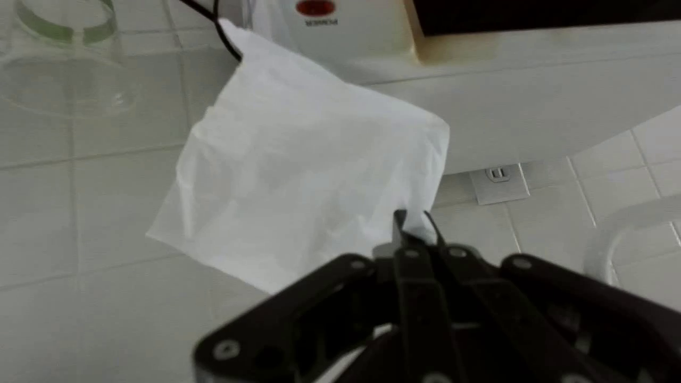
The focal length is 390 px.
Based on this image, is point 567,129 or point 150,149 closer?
point 567,129

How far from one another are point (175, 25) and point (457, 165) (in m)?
0.320

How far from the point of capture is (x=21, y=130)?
38.5 cm

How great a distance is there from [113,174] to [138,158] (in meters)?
0.027

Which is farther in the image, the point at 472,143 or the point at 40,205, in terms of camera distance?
the point at 40,205

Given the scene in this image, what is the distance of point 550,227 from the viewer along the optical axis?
1.517 feet

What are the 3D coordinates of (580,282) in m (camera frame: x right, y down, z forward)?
(0.068, 0.026, 0.111)

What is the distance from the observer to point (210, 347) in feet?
0.282

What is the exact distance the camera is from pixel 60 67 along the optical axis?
402 millimetres

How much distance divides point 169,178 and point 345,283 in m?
0.333

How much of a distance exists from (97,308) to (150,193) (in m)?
0.114

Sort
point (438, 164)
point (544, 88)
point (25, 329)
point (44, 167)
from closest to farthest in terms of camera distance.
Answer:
point (438, 164) < point (544, 88) < point (25, 329) < point (44, 167)

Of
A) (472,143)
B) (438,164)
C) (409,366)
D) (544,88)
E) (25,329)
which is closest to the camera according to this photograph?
(409,366)

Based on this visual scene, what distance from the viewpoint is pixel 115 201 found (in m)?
0.377

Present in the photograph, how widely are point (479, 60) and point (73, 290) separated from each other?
38.3 cm

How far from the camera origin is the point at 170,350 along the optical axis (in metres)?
0.353

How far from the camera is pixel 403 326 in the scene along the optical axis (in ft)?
0.283

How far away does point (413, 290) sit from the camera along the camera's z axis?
0.100 meters

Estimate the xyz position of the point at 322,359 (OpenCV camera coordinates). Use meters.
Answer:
(-0.005, 0.046, 0.107)

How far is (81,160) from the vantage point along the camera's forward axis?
383 millimetres

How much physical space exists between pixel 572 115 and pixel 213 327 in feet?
1.161

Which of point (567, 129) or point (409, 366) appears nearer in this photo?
point (409, 366)

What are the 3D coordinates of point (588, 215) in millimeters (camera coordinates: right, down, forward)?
(303, 29, 479)
